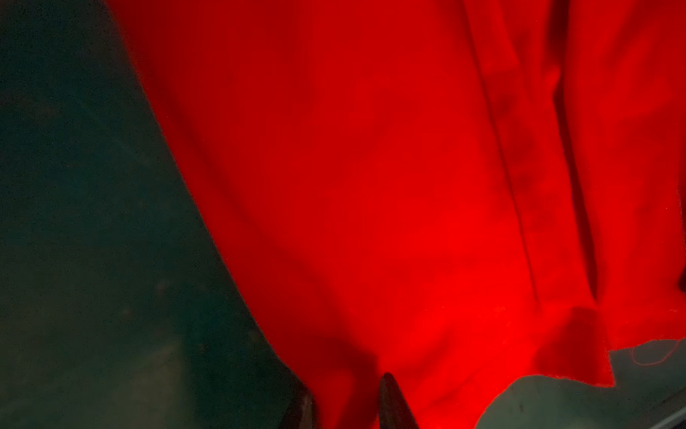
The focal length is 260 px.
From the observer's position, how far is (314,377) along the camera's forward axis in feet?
0.265

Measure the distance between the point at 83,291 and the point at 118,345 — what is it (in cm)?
1.7

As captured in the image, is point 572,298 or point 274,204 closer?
point 274,204

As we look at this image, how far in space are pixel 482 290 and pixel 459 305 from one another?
1.2 centimetres

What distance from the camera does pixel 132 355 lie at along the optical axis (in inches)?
2.96

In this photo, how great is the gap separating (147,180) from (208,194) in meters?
0.016

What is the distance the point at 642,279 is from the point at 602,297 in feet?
0.095

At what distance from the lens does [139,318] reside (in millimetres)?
75

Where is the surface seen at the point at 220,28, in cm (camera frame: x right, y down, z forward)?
(-3.1, -4.4, 6.7)

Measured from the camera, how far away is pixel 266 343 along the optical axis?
83 millimetres

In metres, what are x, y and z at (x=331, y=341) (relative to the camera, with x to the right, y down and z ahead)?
(-0.004, 0.039, 0.082)

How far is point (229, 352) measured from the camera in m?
0.081

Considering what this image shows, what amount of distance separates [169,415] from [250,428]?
2.6 cm

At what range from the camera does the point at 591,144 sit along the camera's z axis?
10.4cm

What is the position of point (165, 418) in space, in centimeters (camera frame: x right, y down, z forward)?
(-5.7, 6.1, 7.9)

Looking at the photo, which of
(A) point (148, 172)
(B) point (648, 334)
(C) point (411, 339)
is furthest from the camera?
(B) point (648, 334)

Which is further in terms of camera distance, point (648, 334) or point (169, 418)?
point (648, 334)

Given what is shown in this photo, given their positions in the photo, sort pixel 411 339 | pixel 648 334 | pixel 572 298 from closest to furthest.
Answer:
pixel 411 339, pixel 572 298, pixel 648 334

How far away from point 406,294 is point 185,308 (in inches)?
2.83

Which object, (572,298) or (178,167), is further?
(572,298)

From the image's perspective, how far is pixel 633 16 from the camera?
0.103 metres

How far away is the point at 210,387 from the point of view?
0.083m

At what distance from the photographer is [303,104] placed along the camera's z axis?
74 mm
